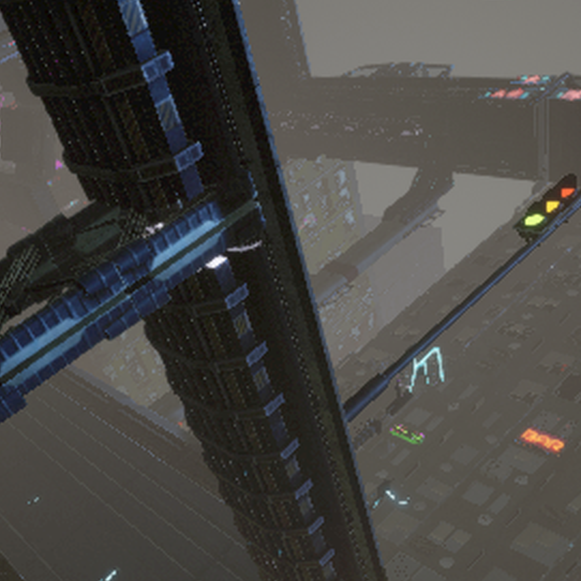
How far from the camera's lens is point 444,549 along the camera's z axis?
102ft

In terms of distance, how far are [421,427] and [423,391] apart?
8.83ft

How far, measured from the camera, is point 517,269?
51370 mm

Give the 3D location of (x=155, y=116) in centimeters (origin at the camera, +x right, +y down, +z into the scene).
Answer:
(-210, -251, 1116)

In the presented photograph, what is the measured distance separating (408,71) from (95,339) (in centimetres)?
4375

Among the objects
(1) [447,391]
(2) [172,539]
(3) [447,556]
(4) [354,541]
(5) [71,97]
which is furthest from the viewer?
(1) [447,391]

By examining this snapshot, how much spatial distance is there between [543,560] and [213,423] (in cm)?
2337

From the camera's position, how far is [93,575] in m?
22.4

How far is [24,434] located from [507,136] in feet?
106

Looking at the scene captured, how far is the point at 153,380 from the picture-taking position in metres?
71.9

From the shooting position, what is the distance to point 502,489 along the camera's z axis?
1318 inches

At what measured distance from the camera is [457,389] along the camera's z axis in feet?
133

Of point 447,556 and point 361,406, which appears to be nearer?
point 361,406

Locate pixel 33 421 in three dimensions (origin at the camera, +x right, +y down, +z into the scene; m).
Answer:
(-12.22, 6.18, 31.10)

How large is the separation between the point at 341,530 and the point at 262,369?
5.66m

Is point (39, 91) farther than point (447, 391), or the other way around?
point (447, 391)

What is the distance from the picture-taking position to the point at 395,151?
51.3 m

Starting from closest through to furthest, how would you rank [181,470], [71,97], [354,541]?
1. [71,97]
2. [354,541]
3. [181,470]

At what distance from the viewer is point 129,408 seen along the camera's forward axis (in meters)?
30.8

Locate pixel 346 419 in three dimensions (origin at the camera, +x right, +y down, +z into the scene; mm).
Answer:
(1191, 2849, 14808)

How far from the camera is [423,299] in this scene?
49.0 metres

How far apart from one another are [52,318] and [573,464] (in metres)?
32.4
